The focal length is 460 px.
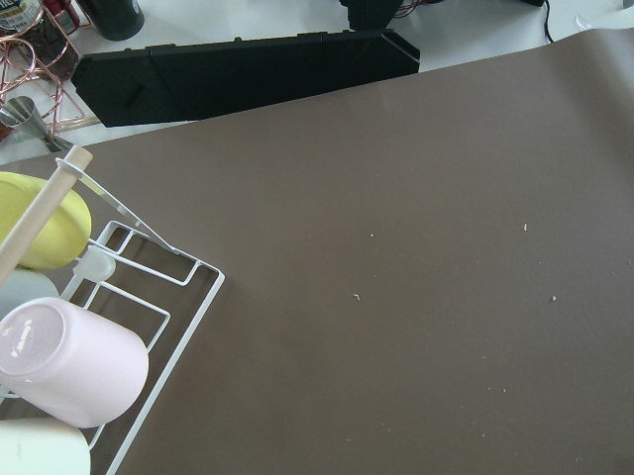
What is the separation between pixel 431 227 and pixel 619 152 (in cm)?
20.9

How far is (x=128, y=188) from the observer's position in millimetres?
488

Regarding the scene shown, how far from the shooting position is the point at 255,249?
1.488 ft

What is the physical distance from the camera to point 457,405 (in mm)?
391

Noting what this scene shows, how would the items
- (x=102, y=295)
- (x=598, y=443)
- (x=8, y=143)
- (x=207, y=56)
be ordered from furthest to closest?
(x=8, y=143)
(x=207, y=56)
(x=102, y=295)
(x=598, y=443)

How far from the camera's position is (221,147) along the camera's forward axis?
0.498m

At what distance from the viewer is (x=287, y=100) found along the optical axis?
22.07 inches

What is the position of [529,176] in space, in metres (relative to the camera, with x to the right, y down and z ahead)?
(0.212, -0.064, 0.461)

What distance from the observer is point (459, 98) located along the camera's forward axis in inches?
19.66

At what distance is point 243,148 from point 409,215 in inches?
7.49

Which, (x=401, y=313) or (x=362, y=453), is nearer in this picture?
(x=362, y=453)

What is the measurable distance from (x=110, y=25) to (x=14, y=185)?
0.472m

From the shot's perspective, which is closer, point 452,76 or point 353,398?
point 353,398

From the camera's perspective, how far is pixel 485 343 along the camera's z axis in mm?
407

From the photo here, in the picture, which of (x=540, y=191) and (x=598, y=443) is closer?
(x=598, y=443)

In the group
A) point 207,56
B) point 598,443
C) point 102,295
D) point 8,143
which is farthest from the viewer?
point 8,143

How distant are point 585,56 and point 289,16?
408 mm

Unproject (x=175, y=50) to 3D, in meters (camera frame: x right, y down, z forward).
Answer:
(-0.150, -0.200, 0.486)

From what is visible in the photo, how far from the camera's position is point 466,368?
1.316 feet

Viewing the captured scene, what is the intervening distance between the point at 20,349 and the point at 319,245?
25.9 cm

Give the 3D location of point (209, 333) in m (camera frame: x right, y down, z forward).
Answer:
(-0.100, 0.087, 0.427)

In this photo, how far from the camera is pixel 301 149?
0.490m

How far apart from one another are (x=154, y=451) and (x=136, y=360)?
11.9 centimetres
